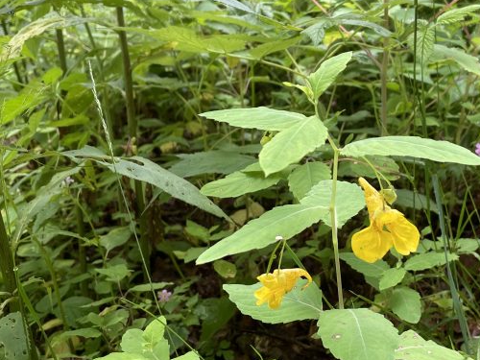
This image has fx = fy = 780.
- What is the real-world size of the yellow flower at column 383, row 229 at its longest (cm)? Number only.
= 3.3
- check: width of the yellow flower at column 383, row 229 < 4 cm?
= Yes.
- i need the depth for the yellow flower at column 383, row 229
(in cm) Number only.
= 30.0
